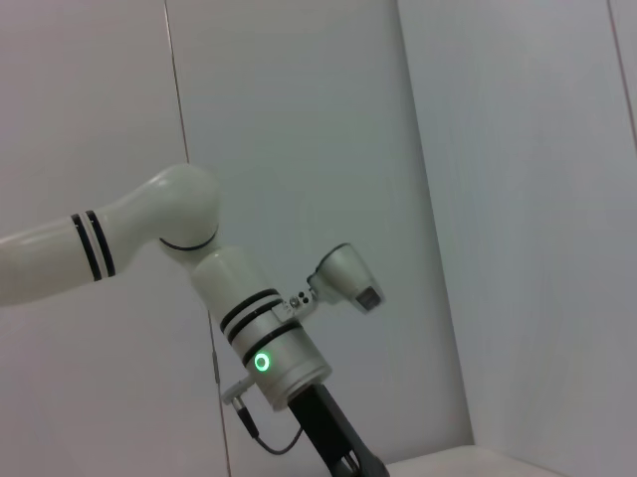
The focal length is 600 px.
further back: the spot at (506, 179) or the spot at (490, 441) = the spot at (490, 441)
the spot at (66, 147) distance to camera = 0.83m
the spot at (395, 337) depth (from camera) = 0.96m
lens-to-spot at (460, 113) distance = 0.87m
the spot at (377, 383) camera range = 0.94m
